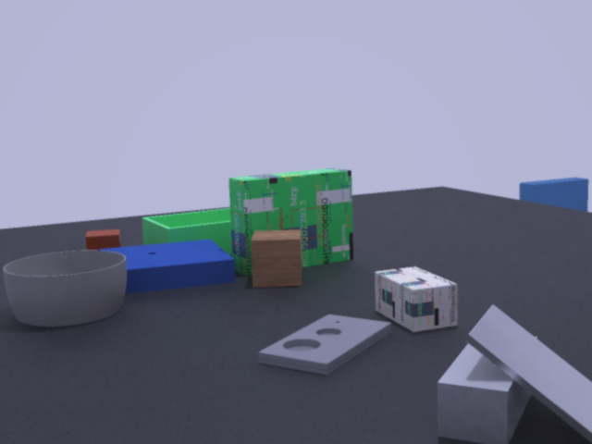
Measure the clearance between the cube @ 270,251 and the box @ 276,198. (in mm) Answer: 5 millimetres
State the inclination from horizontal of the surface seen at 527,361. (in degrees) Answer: 36°
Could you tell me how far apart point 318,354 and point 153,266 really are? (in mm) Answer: 338 millimetres
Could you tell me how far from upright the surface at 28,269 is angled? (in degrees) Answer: 2°
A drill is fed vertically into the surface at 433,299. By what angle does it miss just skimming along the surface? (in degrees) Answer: 0°
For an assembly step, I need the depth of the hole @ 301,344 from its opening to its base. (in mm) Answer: 7 millimetres
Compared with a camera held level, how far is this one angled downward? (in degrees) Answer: 10°
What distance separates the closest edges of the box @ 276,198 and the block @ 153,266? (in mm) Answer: 11 millimetres
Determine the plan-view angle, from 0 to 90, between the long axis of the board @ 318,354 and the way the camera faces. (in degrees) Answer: 31°
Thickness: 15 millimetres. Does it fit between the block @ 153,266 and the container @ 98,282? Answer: no
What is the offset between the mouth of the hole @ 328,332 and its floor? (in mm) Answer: 5 millimetres
